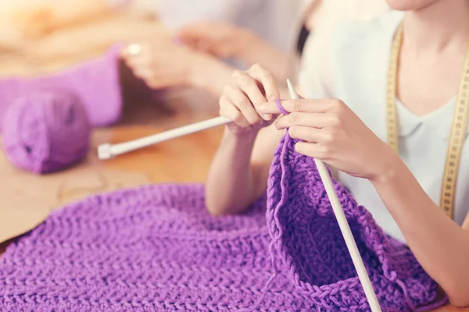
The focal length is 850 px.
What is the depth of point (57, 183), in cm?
155.2
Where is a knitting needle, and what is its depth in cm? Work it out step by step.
Pixel: (157, 138)
Endpoints: (98, 154), (229, 119)
Apparent span = √((229 − 98)² + (154 − 119)²) = 136 px
Actual span ≈ 20.0 cm
Depth = focal length × actual span / apparent span = 850 × 20.0 / 136 = 125.0 cm
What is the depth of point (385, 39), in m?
1.339
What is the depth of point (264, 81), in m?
1.197
